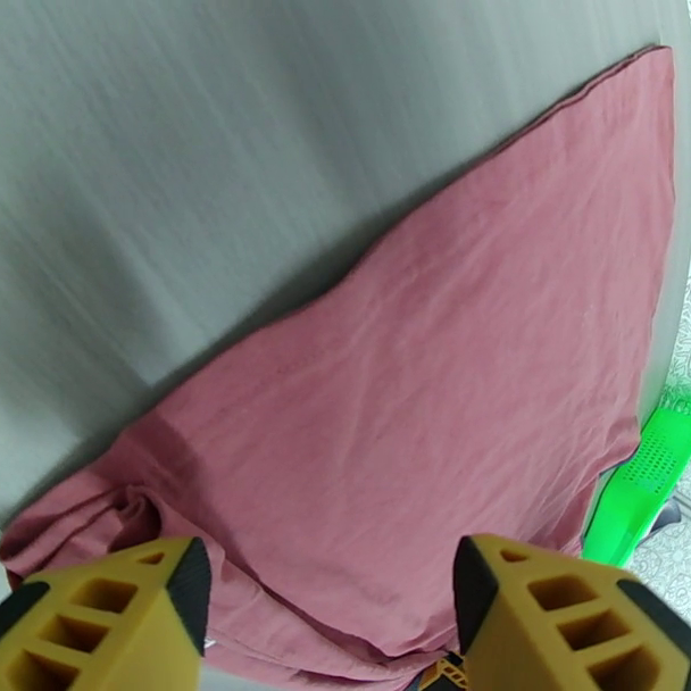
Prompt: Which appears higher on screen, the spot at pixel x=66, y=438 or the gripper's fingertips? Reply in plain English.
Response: In the 2D image, the spot at pixel x=66, y=438 appears higher than the gripper's fingertips.

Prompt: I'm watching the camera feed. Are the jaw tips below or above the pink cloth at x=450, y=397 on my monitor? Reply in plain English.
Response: The jaw tips appear below the pink cloth at x=450, y=397 in the photo.

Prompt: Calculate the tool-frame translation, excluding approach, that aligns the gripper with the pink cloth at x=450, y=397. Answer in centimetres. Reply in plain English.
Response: To line the gripper up with the pink cloth at x=450, y=397 in its own frame, it should move 5.3 cm to the right and 2.5 cm down.

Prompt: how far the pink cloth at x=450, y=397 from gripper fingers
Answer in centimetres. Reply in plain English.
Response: The distance separating the pink cloth from the fingertips is 11.5 cm.

